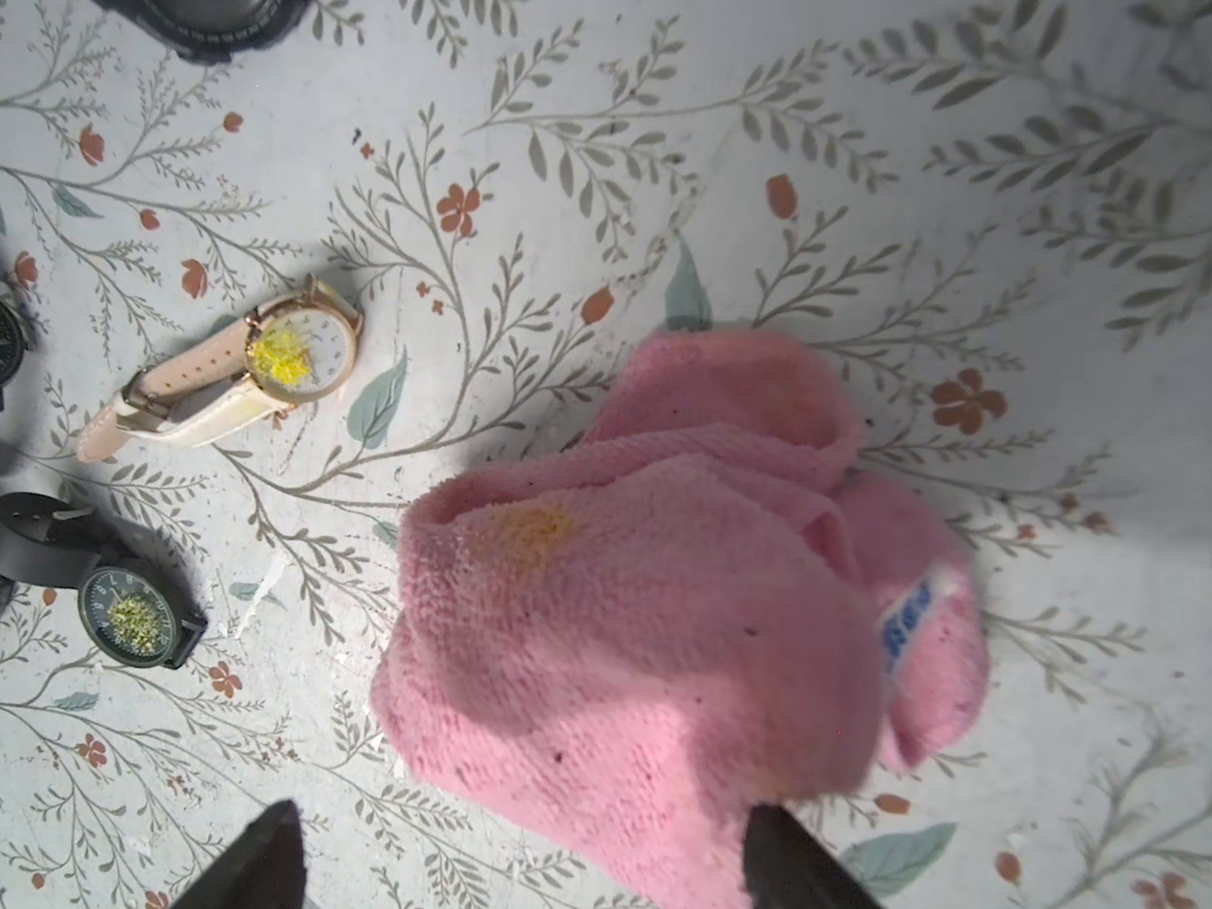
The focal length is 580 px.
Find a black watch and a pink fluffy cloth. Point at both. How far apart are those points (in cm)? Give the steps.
Black watch: at (48, 544), depth ≈ 20.6 cm
Pink fluffy cloth: at (688, 627), depth ≈ 10.1 cm
Gap across the image ≈ 19.8 cm
Depth gap = 20.6 - 10.1 = 10.5 cm
Distance = √(gap across the image² + depth gap²) = √(19.8² + 10.5²) = 22.4 cm
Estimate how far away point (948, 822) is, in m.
0.160
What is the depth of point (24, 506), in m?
0.209
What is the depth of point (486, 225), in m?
0.166
